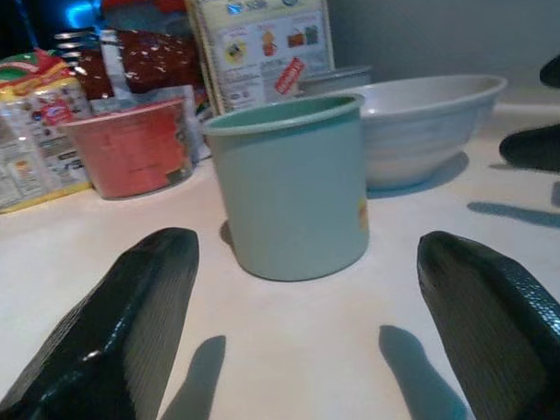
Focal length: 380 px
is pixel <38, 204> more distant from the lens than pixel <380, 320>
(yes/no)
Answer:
Yes
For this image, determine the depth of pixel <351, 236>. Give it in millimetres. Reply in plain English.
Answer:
Roughly 195 millimetres from the viewpoint.
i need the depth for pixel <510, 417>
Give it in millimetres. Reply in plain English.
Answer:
The camera is 64 millimetres from pixel <510, 417>.
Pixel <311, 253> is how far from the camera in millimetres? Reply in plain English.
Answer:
Its depth is about 188 millimetres.
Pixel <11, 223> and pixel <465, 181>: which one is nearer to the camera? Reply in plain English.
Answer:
It looks like pixel <465, 181> is nearer.
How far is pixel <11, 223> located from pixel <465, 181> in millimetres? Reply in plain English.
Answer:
About 426 millimetres, straight-line.
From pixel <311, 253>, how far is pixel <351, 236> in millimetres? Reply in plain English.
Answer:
Just about 24 millimetres.
